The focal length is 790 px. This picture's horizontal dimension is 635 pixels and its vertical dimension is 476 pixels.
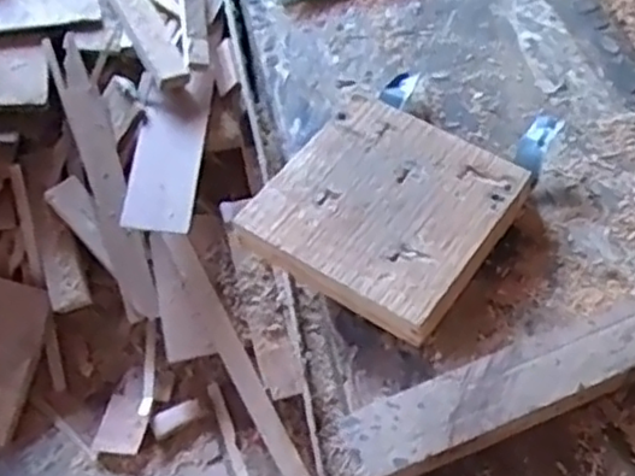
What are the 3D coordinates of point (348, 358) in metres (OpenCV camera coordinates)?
(0.028, 0.106, 0.694)

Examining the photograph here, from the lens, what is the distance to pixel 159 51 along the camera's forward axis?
1.55m

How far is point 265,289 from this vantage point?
1.41 meters

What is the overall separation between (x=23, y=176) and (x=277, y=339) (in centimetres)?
58.5

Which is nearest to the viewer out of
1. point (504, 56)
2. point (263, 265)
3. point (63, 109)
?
point (504, 56)

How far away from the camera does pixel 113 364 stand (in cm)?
149.1

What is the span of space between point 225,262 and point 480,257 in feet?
2.62

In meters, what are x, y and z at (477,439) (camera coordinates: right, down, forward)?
(0.125, 0.157, 0.605)

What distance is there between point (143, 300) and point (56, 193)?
0.25 m

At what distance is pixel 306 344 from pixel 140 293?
1.617 ft

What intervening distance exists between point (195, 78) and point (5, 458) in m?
0.77

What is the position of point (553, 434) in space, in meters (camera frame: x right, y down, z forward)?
(0.192, 0.160, 0.627)

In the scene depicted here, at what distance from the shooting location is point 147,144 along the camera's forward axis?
1463mm

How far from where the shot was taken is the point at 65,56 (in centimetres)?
154.6

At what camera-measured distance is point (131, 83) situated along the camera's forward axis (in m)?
1.54

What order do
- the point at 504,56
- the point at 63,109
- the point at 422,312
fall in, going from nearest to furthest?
the point at 422,312
the point at 504,56
the point at 63,109

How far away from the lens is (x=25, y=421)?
57.88 inches

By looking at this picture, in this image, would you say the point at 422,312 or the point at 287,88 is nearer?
the point at 422,312

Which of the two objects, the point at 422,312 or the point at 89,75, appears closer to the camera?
the point at 422,312

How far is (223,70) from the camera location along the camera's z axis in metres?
1.53

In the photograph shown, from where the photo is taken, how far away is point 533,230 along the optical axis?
741 millimetres

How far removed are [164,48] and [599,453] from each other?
119.6 centimetres

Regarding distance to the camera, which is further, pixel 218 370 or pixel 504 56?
pixel 218 370
